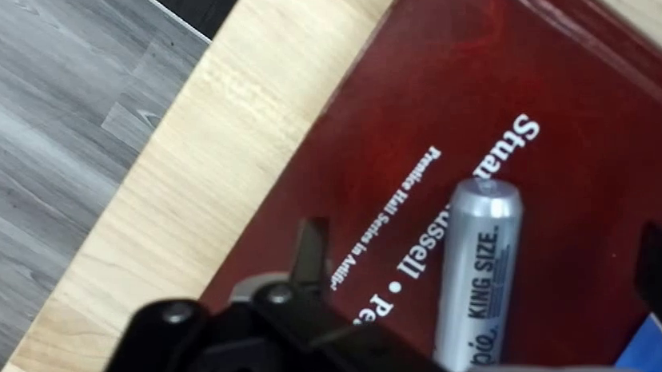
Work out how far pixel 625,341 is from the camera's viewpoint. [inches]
7.3 inches.

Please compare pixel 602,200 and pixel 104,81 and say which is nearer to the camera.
Pixel 602,200.

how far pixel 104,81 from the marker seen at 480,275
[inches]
43.6 inches.

